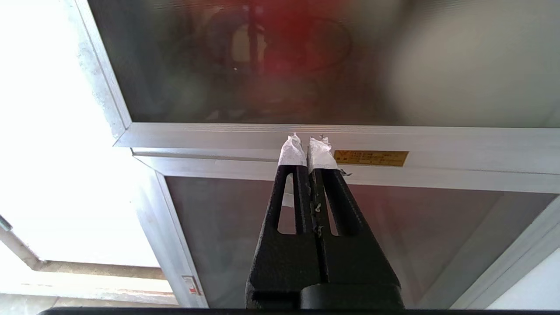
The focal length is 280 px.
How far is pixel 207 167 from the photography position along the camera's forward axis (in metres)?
0.347

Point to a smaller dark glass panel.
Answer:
(438,236)

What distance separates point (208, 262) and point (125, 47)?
1.235 feet

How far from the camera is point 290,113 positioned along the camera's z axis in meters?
0.318

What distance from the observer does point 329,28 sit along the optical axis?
25.7 centimetres

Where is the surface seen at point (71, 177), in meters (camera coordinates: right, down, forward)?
(-0.515, 0.046, 0.688)

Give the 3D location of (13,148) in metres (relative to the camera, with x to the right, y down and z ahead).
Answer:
(-0.613, -0.024, 0.638)

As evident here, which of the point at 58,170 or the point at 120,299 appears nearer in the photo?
the point at 58,170

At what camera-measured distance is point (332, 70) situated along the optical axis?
282 mm

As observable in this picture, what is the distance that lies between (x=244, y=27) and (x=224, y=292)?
514mm

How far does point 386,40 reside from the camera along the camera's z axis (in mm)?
259

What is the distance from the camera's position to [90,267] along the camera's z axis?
966 mm

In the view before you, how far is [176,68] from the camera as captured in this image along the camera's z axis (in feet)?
0.966

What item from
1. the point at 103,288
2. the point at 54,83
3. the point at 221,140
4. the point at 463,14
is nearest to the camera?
the point at 463,14

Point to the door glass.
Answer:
(262,66)

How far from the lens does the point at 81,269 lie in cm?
96.5

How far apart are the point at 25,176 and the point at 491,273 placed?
3.381 ft

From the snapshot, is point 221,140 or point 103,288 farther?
point 103,288

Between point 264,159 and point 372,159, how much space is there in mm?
126

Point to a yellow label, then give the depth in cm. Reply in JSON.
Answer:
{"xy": [371, 158], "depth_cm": 32.2}
